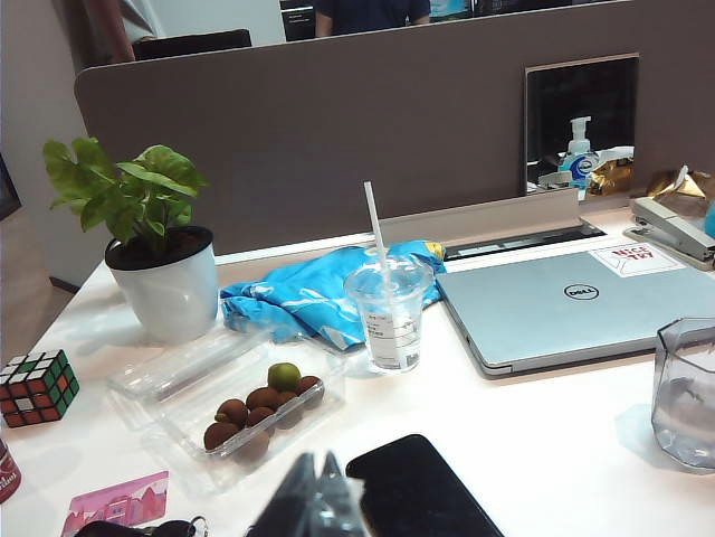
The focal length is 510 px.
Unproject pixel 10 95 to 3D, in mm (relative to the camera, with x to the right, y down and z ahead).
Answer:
(-1422, -694, 2022)

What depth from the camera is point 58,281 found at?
2.496 metres

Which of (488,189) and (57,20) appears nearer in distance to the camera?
(488,189)

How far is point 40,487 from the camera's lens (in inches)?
19.00

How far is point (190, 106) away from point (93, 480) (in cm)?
55.9

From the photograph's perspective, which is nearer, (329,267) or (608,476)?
(608,476)

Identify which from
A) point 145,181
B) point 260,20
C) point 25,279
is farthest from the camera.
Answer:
point 25,279

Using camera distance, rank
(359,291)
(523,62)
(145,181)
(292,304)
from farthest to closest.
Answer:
(523,62)
(292,304)
(145,181)
(359,291)

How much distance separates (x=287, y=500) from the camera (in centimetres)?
43.7

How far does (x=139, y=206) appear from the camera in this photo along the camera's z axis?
611 mm

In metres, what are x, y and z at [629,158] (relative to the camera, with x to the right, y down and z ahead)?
(0.475, -0.201, 0.923)

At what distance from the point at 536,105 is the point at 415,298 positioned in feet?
1.690

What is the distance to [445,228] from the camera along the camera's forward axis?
900 millimetres

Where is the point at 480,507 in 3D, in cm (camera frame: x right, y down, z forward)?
(8.9, 18.5, 39.8)

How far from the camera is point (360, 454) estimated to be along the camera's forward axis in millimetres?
473

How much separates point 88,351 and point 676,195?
0.913m

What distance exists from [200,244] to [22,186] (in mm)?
2078

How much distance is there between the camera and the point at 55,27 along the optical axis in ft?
6.029

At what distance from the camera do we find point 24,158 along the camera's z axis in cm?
215.9

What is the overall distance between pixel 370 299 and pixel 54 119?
204.8 centimetres

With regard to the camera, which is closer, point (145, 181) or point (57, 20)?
point (145, 181)

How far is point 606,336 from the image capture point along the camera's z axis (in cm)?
55.9

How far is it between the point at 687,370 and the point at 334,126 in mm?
630
